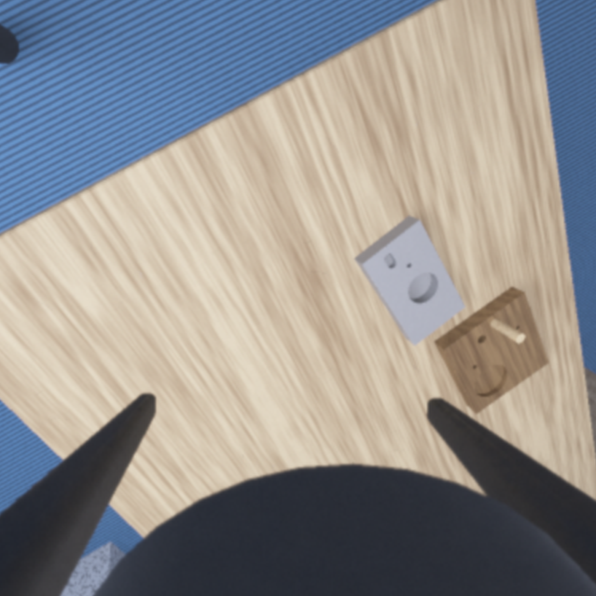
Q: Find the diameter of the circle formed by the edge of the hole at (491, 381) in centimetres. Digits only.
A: 5
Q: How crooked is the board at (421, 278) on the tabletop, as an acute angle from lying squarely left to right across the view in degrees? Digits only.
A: 57
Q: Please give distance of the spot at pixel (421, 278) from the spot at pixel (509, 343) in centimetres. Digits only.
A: 16
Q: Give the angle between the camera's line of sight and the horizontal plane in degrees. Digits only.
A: 58
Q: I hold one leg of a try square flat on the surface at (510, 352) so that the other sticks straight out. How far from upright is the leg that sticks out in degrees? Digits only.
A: 0
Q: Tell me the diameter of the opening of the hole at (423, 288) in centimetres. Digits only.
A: 4
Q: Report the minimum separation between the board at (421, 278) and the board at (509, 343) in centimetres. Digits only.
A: 3
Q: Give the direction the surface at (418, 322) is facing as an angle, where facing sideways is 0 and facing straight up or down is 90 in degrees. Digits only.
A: 90
